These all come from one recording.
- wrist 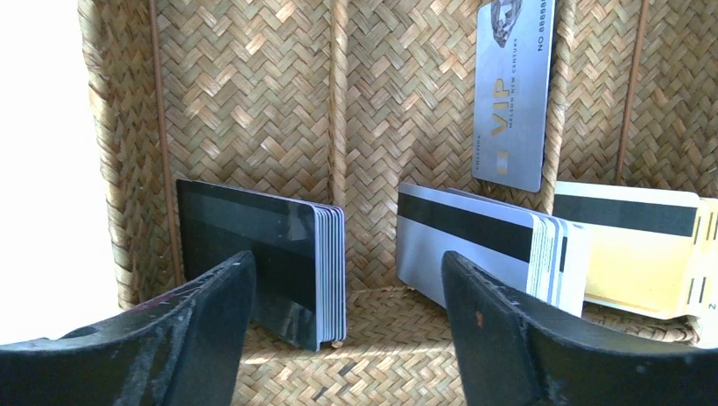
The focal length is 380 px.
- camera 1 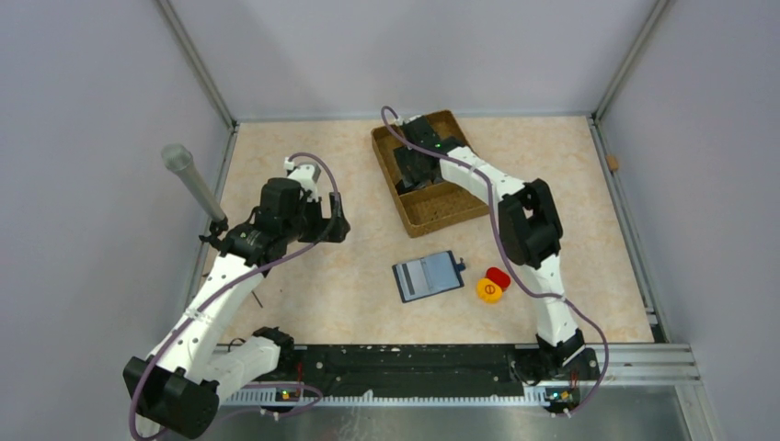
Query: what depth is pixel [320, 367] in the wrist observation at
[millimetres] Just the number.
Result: 221
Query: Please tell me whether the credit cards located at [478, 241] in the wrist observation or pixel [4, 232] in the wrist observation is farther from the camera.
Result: pixel [4, 232] in the wrist observation
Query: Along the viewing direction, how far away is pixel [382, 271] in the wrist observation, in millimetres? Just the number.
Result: 213
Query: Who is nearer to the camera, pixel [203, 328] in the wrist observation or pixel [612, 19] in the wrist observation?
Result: pixel [203, 328] in the wrist observation
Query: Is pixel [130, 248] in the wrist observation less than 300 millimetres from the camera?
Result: Yep
